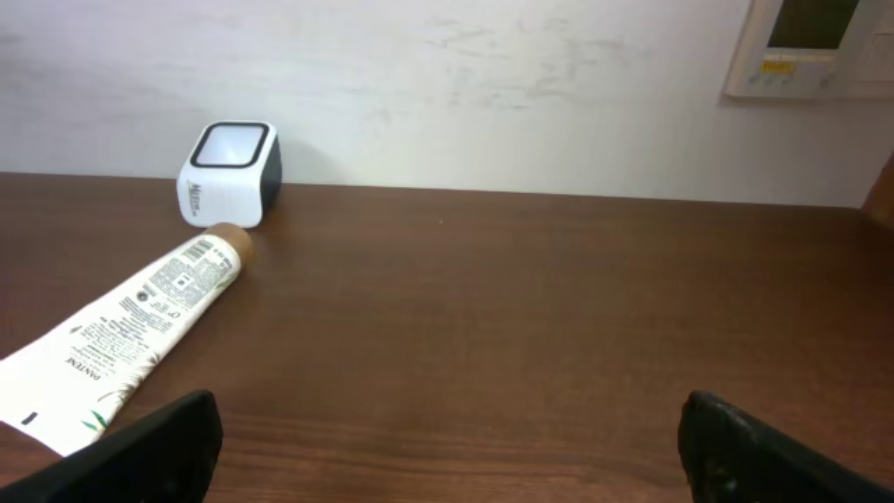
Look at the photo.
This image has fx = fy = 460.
Query: Is it correct to say that the white tube sits farther from the camera than the tan cap at (228,231)?
Result: No
Query: If the image were rotated 180 degrees, which side of the white tube would the tan cap at (228,231) be on, left or right?
Result: Left
Query: If you stood beside the camera facing the same way as the lens, which side is the tan cap at (228,231) on, right or left?
Result: Left
Query: If the image were rotated by four quarter turns, would the white tube sit on the left or right?
Result: Left
